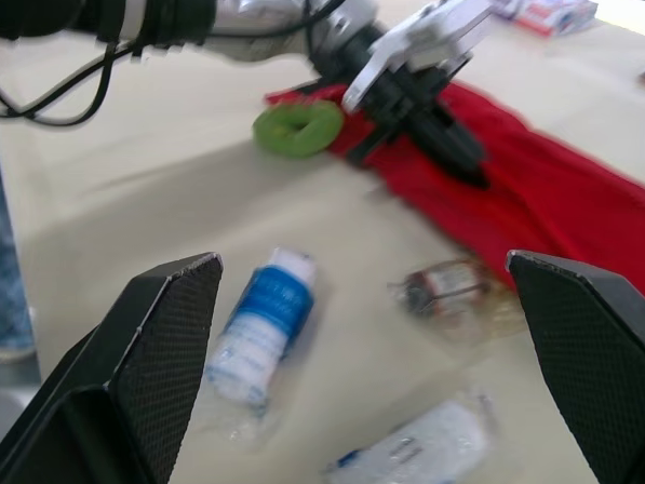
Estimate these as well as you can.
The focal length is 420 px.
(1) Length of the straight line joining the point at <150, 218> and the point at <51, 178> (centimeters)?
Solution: 9.5 centimeters
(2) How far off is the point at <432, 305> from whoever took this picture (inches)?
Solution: 9.0 inches
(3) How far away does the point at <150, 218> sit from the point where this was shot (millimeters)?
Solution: 289 millimeters
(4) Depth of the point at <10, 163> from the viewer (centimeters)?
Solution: 32.4 centimeters
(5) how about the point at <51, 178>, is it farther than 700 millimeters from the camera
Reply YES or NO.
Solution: NO
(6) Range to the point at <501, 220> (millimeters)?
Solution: 283 millimeters
